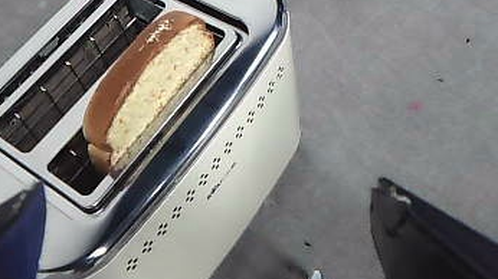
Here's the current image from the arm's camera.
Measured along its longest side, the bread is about 4.1 inches.
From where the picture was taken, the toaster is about 14.8 inches away.
